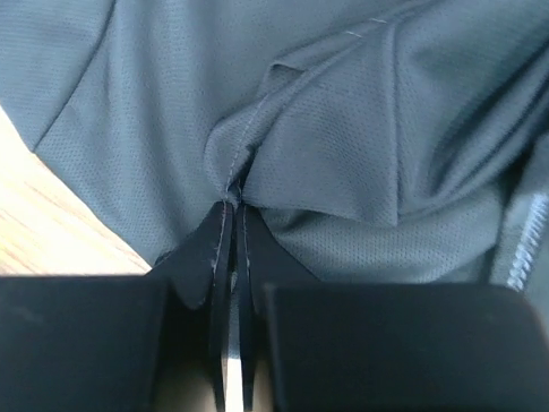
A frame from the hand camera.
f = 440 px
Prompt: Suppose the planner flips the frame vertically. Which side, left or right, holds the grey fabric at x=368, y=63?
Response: Right.

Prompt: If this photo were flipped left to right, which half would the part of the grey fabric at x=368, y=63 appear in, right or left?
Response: Left.

